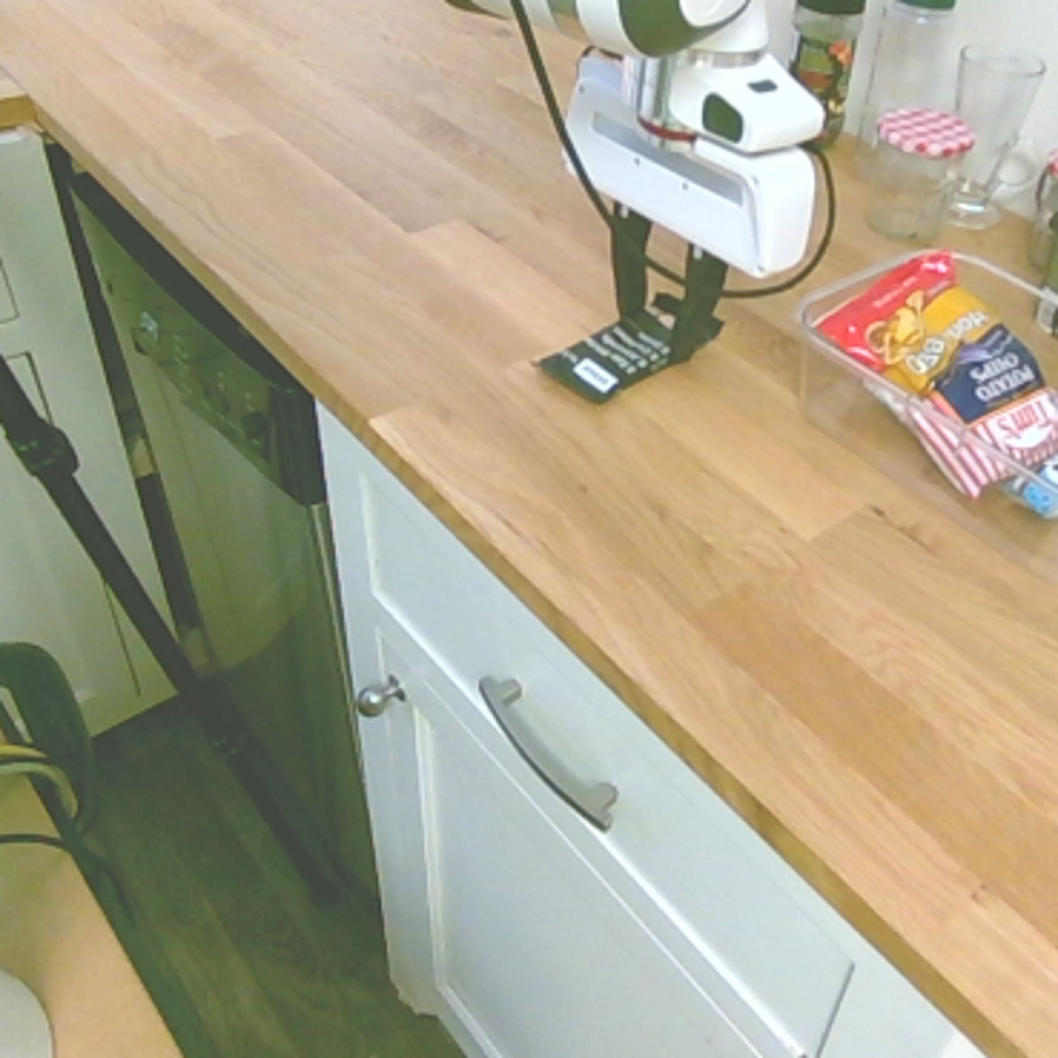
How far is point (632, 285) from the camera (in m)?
0.798
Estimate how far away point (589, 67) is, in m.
0.758
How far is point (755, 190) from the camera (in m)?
0.658
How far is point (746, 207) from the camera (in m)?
0.676
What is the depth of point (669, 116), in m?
0.668
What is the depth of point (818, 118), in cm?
66.7
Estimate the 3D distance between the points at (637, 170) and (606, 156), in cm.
3.2
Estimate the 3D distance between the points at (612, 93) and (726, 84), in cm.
10.8
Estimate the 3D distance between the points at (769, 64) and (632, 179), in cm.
11.9
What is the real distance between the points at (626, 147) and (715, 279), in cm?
10.5
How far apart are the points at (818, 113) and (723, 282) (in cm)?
13.1
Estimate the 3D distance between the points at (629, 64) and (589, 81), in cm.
7.3
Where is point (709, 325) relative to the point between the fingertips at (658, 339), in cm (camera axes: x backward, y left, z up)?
3.5, -3.7, 0.7
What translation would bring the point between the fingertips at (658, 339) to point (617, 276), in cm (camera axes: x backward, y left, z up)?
0.8, 2.8, 4.4
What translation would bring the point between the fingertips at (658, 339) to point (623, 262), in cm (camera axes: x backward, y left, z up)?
1.7, 2.4, 5.3
